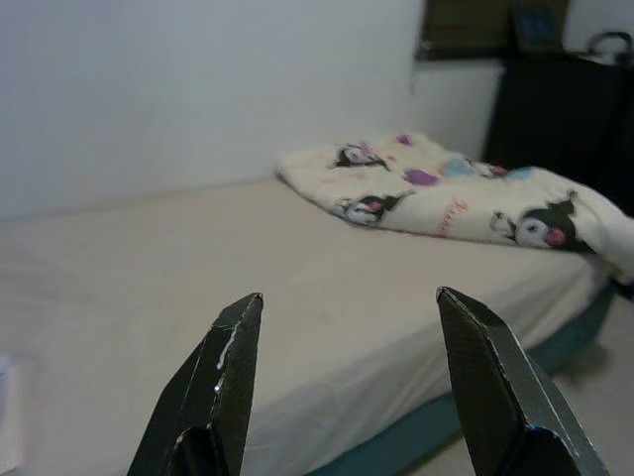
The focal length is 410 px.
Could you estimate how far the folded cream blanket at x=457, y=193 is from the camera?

about 979 mm

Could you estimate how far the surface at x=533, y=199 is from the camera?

about 960 mm

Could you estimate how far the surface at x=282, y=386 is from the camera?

about 591 mm

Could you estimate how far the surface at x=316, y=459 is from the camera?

about 618 mm

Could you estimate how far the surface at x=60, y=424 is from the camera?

about 521 mm

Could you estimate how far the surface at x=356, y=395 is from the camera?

about 634 mm

